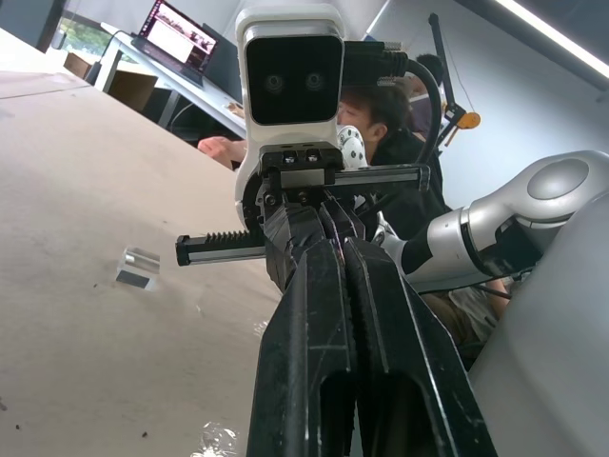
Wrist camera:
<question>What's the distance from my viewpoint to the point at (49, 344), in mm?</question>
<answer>215</answer>
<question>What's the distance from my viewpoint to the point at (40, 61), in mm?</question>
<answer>580</answer>
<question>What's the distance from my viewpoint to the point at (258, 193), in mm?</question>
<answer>168</answer>
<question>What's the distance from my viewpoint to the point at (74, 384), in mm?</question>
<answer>204</answer>
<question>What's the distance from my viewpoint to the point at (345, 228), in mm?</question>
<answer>132</answer>
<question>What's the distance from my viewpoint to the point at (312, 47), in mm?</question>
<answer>142</answer>
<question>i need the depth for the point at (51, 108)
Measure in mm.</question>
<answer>473</answer>
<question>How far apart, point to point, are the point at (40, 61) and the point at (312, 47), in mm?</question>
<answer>641</answer>
